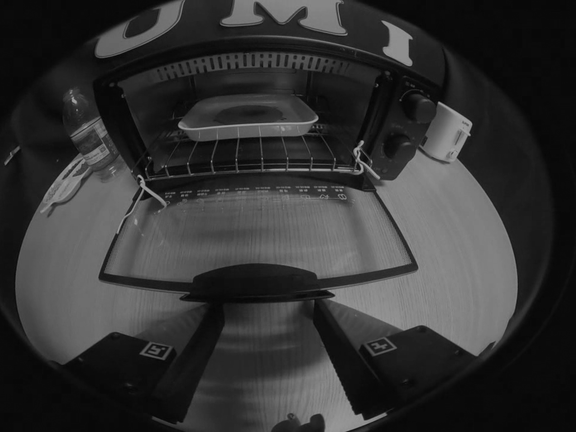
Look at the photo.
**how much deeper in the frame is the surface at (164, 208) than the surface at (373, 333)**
From the camera, the surface at (164, 208) is more distant than the surface at (373, 333) by 5 in.

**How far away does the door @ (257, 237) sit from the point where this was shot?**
From the viewpoint of this photo, the door @ (257, 237) is 8 in away.

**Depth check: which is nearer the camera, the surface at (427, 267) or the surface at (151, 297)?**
The nearer to the camera, of the surface at (427, 267) and the surface at (151, 297), is the surface at (151, 297).

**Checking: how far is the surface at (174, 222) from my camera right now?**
The surface at (174, 222) has a depth from the camera of 8 in.

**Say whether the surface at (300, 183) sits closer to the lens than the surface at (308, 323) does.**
nope

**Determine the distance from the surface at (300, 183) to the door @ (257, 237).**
Taking depth into account, the surface at (300, 183) and the door @ (257, 237) are 4 in apart.

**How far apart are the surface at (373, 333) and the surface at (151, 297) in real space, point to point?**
The segment joining the surface at (373, 333) and the surface at (151, 297) has a length of 7 in.

